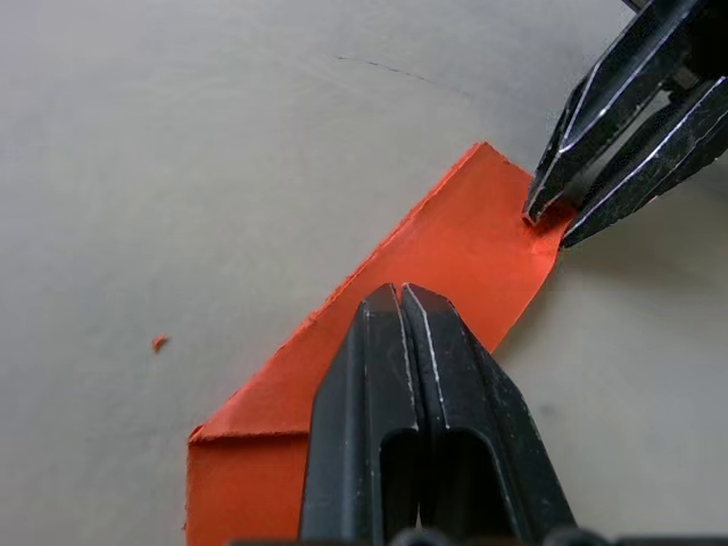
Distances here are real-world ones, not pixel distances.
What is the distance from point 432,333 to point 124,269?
0.073m

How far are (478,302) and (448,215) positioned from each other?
0.085ft

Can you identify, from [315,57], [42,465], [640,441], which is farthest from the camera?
[315,57]

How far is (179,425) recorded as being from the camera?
0.284ft

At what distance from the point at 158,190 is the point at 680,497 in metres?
0.143

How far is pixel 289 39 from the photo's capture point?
0.151 m

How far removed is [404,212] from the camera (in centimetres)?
12.2

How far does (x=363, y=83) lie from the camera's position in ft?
0.475

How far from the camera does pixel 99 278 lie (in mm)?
100

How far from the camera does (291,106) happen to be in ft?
0.444

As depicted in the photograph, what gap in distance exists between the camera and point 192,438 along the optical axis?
85mm

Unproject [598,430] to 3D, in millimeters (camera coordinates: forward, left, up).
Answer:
(104, -55, -37)

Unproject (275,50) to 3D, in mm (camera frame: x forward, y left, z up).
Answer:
(147, 29, 73)

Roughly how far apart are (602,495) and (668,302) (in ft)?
0.196

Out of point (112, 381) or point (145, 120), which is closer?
point (112, 381)

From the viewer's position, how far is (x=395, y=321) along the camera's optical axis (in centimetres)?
7.5

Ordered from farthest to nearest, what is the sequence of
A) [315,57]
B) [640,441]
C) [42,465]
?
[315,57] → [640,441] → [42,465]

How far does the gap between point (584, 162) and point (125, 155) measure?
0.391 feet

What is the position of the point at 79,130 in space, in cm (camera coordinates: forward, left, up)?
(12.0, 7.7, 3.8)

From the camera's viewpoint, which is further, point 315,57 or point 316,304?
point 315,57

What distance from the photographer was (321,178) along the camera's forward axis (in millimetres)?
123

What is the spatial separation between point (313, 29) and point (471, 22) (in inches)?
2.44

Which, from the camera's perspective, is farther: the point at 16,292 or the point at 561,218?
the point at 561,218
